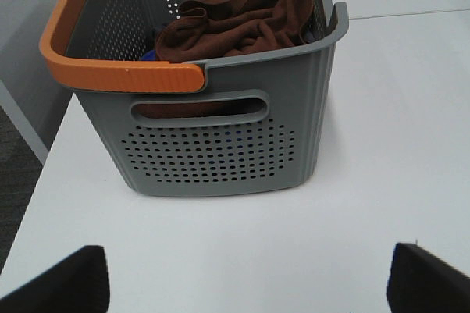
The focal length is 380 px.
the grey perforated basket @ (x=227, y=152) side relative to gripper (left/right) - Left.
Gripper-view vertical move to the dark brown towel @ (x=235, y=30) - Up.
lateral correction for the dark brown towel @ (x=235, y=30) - Left 10 millimeters.
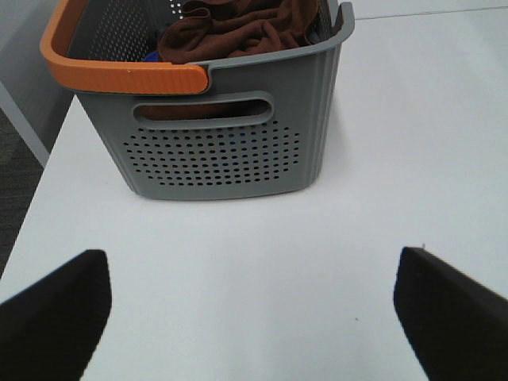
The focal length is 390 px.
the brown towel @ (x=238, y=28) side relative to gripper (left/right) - Left.
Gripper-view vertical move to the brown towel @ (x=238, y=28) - Up.
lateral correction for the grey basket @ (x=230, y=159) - Left 18 millimeters.
